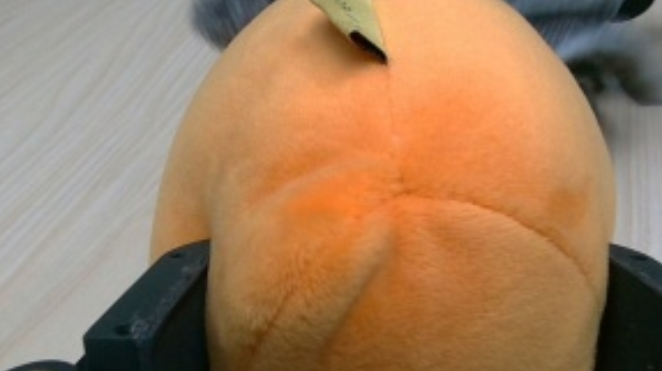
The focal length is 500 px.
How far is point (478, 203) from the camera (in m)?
0.064
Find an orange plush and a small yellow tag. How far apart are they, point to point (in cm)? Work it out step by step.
Orange plush: at (390, 185), depth ≈ 6.4 cm
Small yellow tag: at (342, 1), depth ≈ 7.3 cm
Gap across the image ≈ 2.9 cm
Depth gap = 7.3 - 6.4 = 0.9 cm
Total distance = √(gap across the image² + depth gap²) = √(2.9² + 0.9²) = 3.0 cm
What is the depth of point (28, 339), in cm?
18.2
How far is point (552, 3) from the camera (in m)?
0.166
